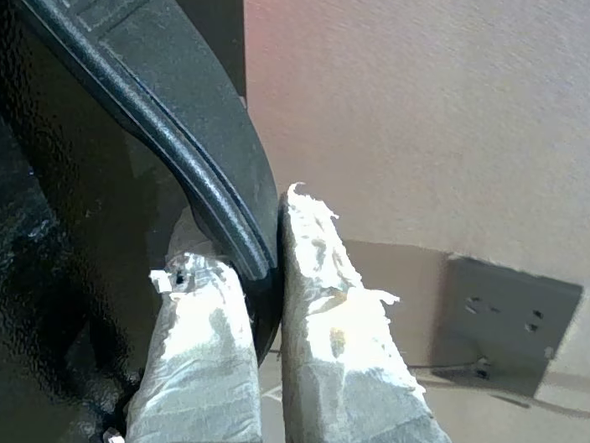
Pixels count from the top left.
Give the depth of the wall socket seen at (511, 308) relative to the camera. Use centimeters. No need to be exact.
46 cm
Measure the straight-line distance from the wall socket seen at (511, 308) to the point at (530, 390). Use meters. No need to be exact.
0.11 m
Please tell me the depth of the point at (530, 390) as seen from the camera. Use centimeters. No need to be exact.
52 cm
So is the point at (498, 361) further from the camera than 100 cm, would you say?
No
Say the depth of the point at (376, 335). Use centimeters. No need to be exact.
9 cm
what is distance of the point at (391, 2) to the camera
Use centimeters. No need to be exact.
33 cm
